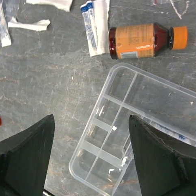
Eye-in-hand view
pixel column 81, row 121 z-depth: 31 centimeters.
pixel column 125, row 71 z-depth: 28 centimeters.
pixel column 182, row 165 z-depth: 6 centimeters.
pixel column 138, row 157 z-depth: 12 centimeters.
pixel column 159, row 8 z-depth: 26 centimeters.
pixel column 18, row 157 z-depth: 8 centimeters.
